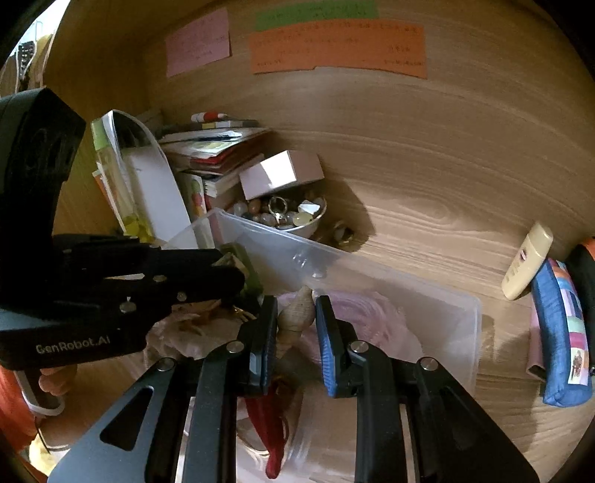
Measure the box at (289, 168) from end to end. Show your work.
Actual span ≈ 9.4 cm
Opposite edges: (240, 182), (319, 161)
Apparent span = √((319 - 240)² + (182 - 161)²) = 82 px
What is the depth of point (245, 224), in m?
0.21
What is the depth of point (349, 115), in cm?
21.7
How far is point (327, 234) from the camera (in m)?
0.28
